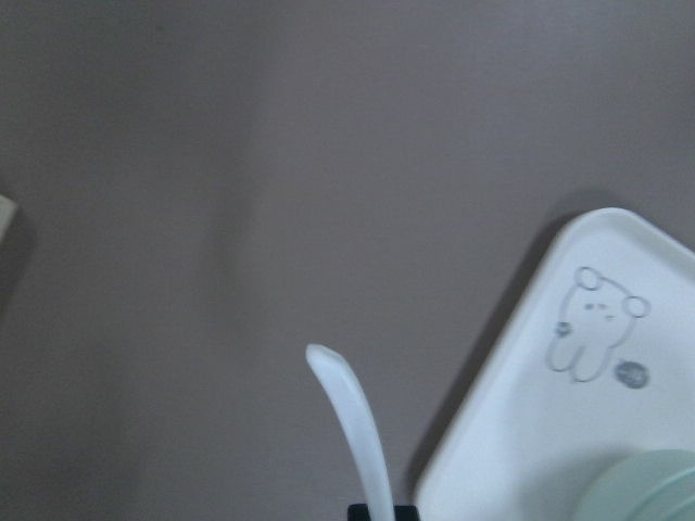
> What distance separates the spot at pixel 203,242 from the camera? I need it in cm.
approx. 25.2 centimeters
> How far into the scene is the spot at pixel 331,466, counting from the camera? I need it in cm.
approx. 28.3 centimeters
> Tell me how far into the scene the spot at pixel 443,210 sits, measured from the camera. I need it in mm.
approx. 278 millimeters
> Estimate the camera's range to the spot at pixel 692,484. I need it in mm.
approx. 264 millimeters
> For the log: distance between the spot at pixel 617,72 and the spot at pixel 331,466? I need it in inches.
approx. 11.0 inches
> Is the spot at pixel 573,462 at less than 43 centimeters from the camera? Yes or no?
yes
